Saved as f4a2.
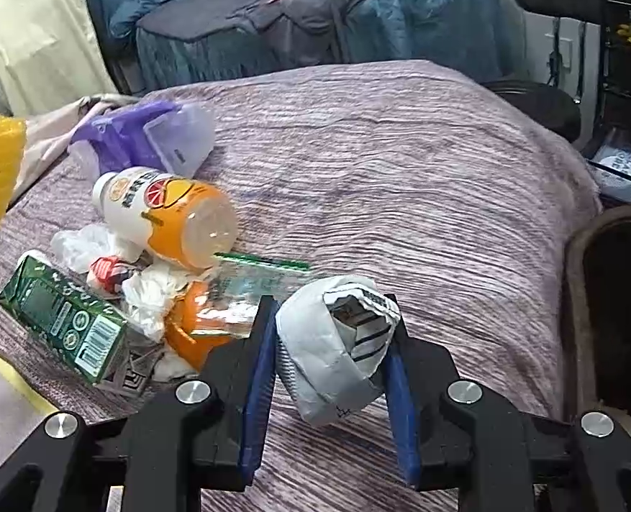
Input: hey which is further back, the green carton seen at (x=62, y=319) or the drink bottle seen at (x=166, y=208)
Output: The drink bottle
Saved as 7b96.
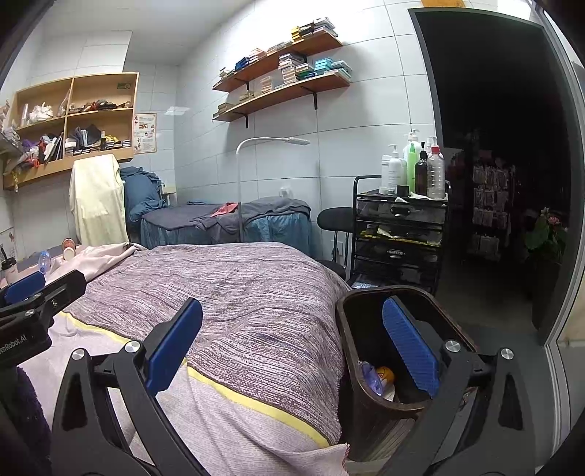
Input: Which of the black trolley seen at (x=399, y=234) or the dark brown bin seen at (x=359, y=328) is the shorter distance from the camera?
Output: The dark brown bin
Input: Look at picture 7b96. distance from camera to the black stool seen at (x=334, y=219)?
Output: 46 in
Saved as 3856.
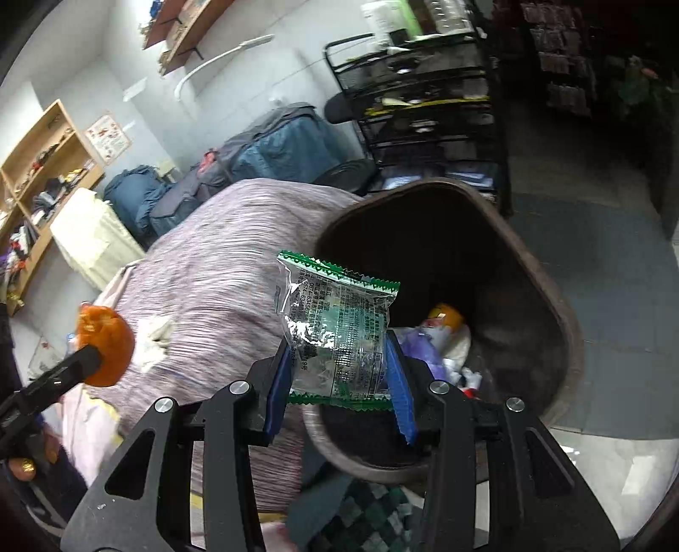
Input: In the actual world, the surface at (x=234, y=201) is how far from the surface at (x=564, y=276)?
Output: 42 in
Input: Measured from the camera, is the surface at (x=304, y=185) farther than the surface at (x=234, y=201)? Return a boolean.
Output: True
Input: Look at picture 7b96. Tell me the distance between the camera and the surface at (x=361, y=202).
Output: 31 in
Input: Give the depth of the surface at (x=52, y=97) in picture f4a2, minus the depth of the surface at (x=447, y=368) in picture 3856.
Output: 38 in
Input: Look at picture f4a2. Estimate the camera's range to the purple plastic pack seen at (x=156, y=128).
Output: 14 in
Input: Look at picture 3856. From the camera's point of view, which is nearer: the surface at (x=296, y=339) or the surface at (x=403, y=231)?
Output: The surface at (x=296, y=339)
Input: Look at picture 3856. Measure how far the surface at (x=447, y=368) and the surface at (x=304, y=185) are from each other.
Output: 15 in
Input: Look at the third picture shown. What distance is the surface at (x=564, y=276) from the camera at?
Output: 28 in
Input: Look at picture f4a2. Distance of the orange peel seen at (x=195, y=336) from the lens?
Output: 10 in
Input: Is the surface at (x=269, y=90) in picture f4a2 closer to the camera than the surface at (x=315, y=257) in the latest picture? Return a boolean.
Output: False
